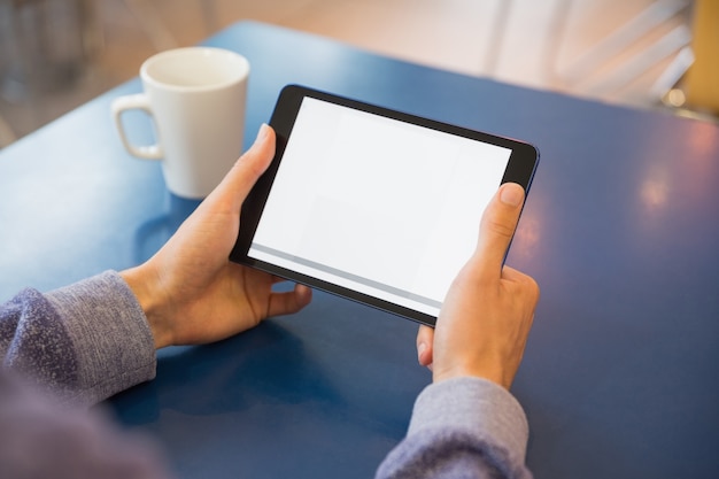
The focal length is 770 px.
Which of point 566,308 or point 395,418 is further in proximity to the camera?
point 566,308

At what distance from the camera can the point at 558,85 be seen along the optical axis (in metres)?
2.72

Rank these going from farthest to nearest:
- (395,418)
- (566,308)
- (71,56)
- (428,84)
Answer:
1. (71,56)
2. (428,84)
3. (566,308)
4. (395,418)

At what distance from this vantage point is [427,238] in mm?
706

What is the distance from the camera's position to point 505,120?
1084mm

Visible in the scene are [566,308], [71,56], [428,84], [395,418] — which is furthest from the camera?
[71,56]

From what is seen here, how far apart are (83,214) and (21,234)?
0.07m

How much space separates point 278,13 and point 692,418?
2.77 metres

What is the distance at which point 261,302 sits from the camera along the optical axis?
29.8 inches

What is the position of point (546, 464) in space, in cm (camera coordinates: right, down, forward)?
(15, 18, 63)

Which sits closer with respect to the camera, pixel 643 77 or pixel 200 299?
pixel 200 299

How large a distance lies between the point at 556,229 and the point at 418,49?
2139 mm

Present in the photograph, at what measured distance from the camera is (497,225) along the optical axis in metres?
0.66

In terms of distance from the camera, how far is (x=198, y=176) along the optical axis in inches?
35.5

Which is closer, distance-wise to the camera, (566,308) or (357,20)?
(566,308)

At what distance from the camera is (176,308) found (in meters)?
0.72

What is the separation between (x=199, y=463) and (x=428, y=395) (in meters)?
0.19

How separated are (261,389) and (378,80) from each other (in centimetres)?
62

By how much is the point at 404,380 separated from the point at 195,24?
261 centimetres

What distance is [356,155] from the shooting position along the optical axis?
0.74 m

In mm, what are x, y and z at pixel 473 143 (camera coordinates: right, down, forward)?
(105, -88, 706)

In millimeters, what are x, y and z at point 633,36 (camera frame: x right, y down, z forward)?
(1051, -780, 2961)

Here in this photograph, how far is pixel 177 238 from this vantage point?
29.3 inches
